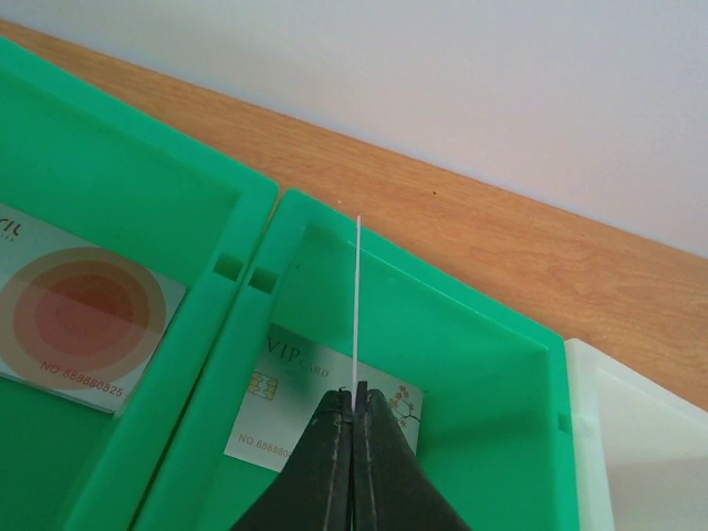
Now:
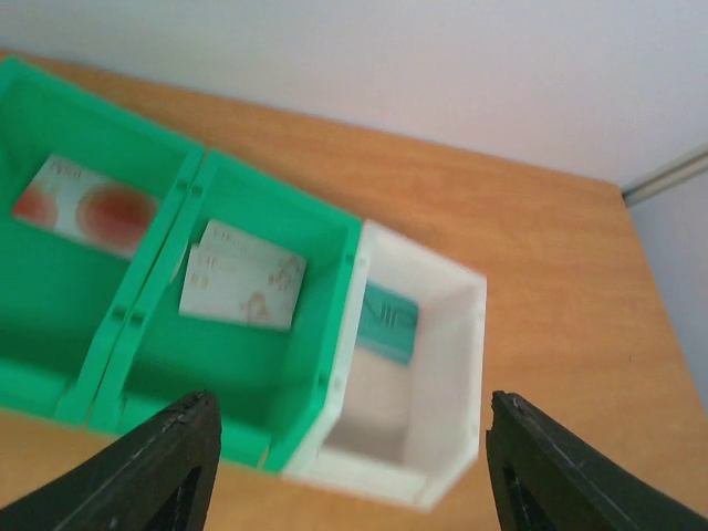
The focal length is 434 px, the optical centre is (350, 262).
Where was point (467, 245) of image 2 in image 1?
[631, 361]
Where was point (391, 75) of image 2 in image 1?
[548, 105]
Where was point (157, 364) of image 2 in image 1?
out of view
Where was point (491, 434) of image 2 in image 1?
on the gripper
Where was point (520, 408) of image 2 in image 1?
on the gripper
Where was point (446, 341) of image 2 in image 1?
out of view
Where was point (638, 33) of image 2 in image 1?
out of view
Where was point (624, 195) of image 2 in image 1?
out of view
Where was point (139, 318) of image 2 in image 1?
out of view
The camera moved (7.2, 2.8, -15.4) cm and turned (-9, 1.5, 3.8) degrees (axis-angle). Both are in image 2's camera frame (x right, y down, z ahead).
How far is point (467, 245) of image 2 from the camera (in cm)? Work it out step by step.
Match in image 1: (631, 361)
Lens distortion: small
With the camera's turn undone = (631, 361) rotated by (9, -1.5, -3.8) degrees = (613, 273)
Disparity in x = 613 − 467 = 146 px
Pixels from centre = 613 − 350 = 263 px
Depth = (focal length × move right − pixels from centre × move ahead) / disparity = (434 × 7.2 − 263 × (-15.4)) / 146 = (3124.8 − (-4050.2)) / 146 = 7175 / 146 = 49.1 cm
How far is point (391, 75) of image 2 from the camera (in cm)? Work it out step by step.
Match in image 1: (548, 105)
Lens distortion: small
With the camera's turn undone = (548, 105) rotated by (9, -1.5, -3.8) degrees = (535, 11)
Disparity in x = 535 − 391 = 144 px
Pixels from centre = 535 − 350 = 185 px
Depth = (focal length × move right − pixels from centre × move ahead) / disparity = (434 × 7.2 − 185 × (-15.4)) / 144 = (3124.8 − (-2849)) / 144 = 5973.8 / 144 = 41.5 cm
